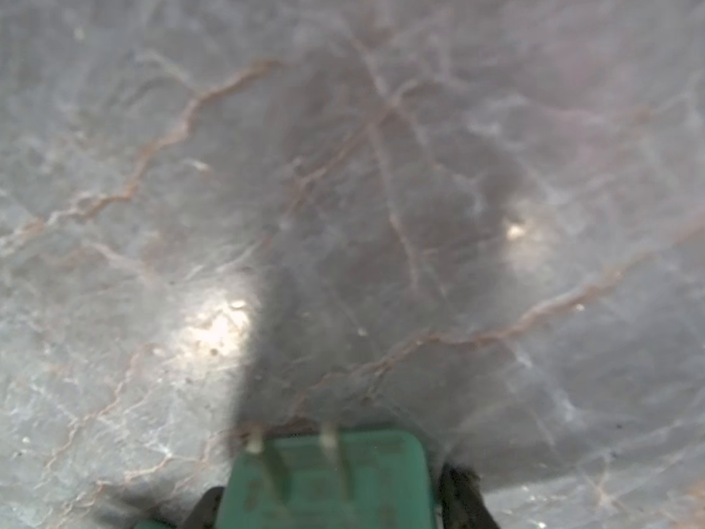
depth at the spot at 703,220: 0.07 meters
closer one (the spot at 592,466, the spot at 580,35): the spot at 580,35
distance from the spot at 703,220 to the spot at 79,461: 0.14 meters
the spot at 79,461 depth estimate: 0.10 meters
the spot at 491,307 depth estimate: 0.07 meters
distance from camera to the spot at 141,119: 0.06 meters
distance camera to the spot at 138,136: 0.06 meters
